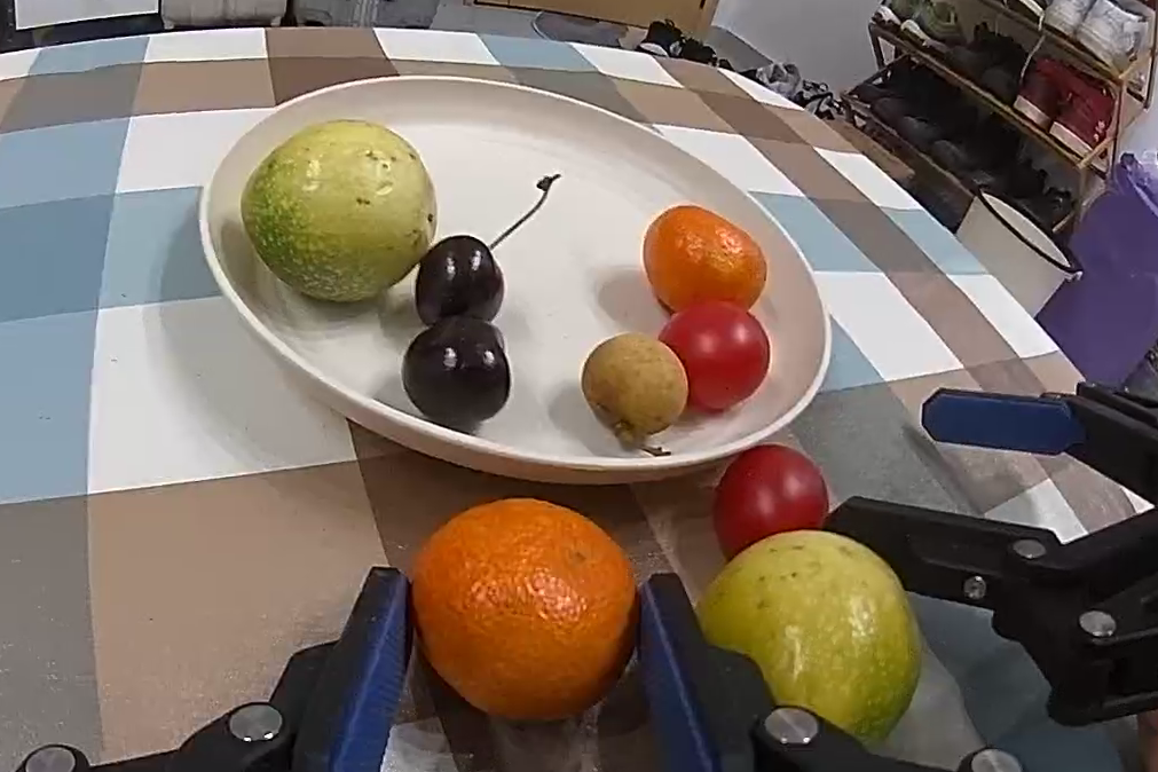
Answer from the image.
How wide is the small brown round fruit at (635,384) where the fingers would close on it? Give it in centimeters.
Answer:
2.8cm.
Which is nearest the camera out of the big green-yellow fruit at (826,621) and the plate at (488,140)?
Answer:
The big green-yellow fruit.
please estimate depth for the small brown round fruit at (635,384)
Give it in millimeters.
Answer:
198mm.
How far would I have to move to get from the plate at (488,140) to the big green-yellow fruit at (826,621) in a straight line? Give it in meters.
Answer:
0.273m.
